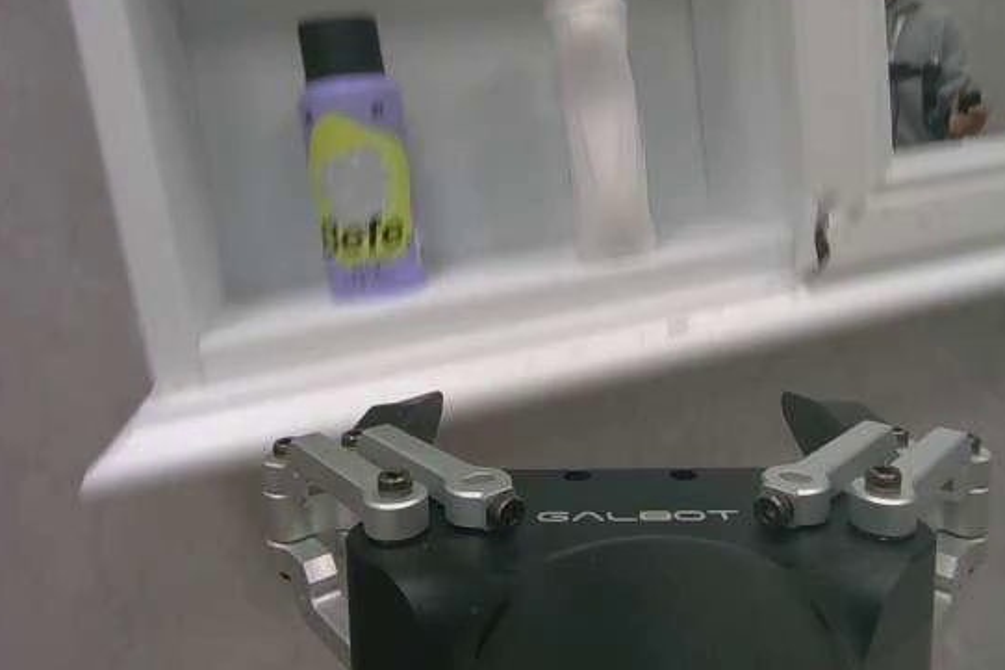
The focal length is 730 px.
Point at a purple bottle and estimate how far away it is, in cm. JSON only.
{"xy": [353, 106], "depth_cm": 30.4}
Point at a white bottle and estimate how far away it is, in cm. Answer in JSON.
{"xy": [586, 10], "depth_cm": 31.8}
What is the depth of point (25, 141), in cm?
32.8
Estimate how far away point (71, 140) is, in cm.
33.3
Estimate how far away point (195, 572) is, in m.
0.369
